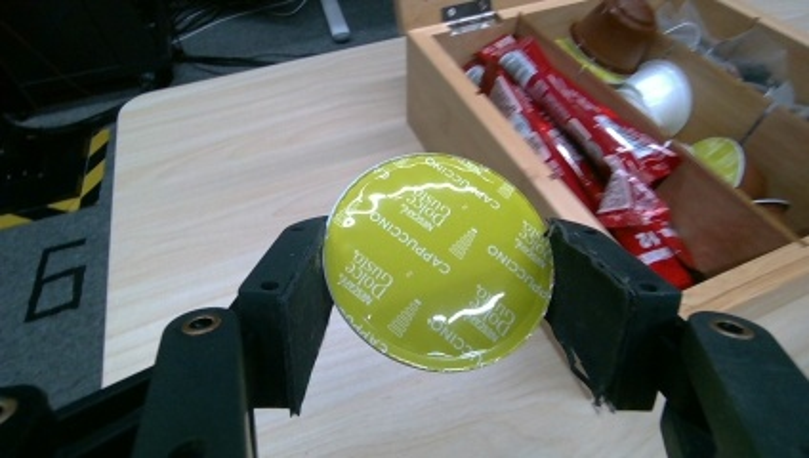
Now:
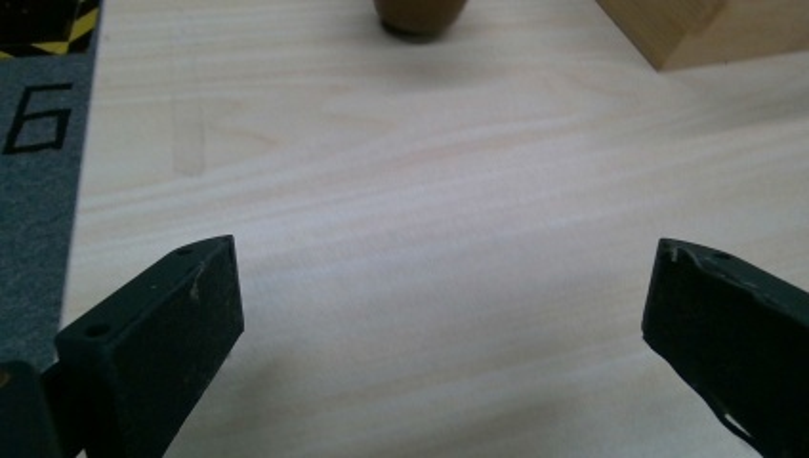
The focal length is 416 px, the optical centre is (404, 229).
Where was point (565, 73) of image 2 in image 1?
[505, 422]
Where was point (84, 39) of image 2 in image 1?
[94, 192]
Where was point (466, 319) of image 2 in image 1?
out of view
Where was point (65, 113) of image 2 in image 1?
[81, 270]
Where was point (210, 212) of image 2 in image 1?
out of view
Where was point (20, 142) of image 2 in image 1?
[40, 307]
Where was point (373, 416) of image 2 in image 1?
out of view
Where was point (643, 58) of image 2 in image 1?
[575, 380]
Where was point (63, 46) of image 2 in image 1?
[76, 203]
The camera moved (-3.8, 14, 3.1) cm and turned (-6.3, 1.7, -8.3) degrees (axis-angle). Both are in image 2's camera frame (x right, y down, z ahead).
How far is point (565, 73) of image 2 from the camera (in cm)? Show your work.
In image 1: (505, 422)
Lens distortion: small
With the camera's turn undone = (505, 422) rotated by (6.3, -1.7, 8.3) degrees = (464, 379)
Disparity in y = 379 - 73 = 306 px
Pixels from centre = 379 - 229 = 150 px
Depth = (focal length * move down - pixels from centre * move ahead) / disparity = (416 * 14 - 150 * 3.1) / 306 = (5824 - 465) / 306 = 5359 / 306 = 17.5 cm
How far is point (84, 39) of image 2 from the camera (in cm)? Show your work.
In image 1: (94, 192)
Lens distortion: small
With the camera's turn undone = (94, 192) rotated by (6.3, -1.7, 8.3) degrees = (80, 96)
Disparity in y = 96 - 39 = 57 px
Pixels from centre = 96 - 229 = -133 px
Depth = (focal length * move down - pixels from centre * move ahead) / disparity = (416 * 14 - (-133) * 3.1) / 57 = (5824 - (-412.3)) / 57 = 6236.3 / 57 = 109.4 cm
